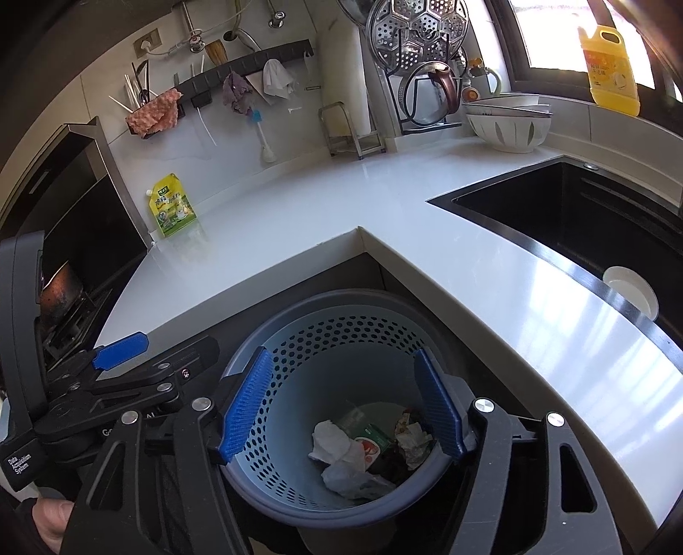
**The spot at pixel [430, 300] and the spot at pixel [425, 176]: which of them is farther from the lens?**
The spot at pixel [425, 176]

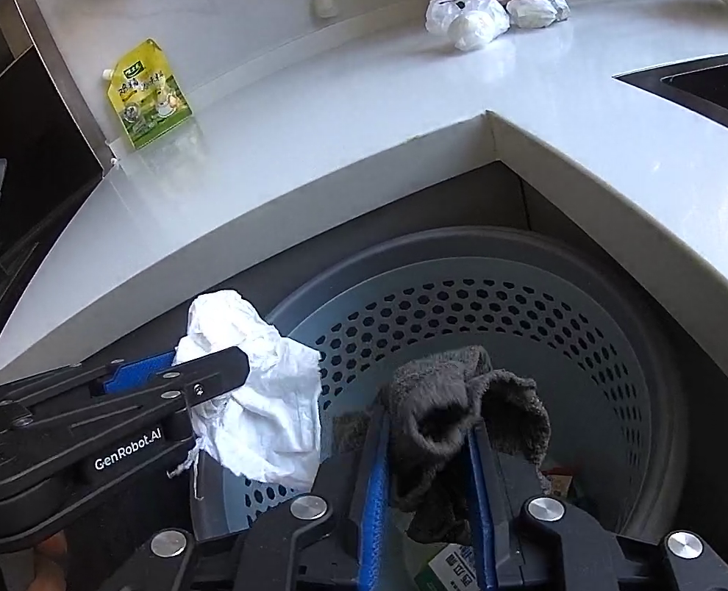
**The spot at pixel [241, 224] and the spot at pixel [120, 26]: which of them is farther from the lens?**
The spot at pixel [120, 26]

